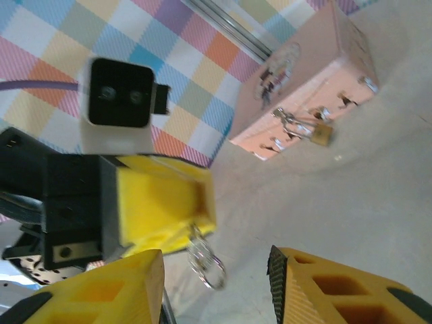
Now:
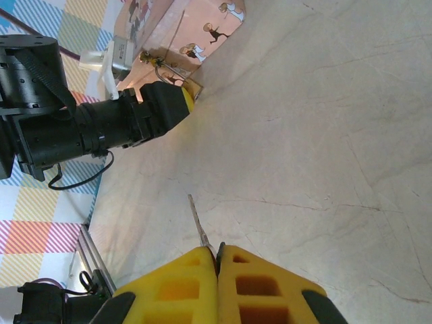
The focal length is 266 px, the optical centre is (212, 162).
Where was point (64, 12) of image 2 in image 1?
[190, 80]
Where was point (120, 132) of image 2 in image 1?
moved
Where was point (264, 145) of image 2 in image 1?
[366, 232]
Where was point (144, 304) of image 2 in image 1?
on the gripper
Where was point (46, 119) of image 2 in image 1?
moved
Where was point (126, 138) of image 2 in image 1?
moved
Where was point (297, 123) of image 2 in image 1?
[405, 221]
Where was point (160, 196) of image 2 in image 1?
[244, 251]
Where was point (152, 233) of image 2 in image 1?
[229, 284]
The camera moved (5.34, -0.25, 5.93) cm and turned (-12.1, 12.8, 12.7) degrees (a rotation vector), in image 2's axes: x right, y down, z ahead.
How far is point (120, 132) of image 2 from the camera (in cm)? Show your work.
Match in image 1: it moved, so can't triangulate
Depth ≈ 29.9 cm
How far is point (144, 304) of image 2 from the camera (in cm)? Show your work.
Match in image 1: it moves with the camera, so can't triangulate
Depth ≈ 5.9 cm
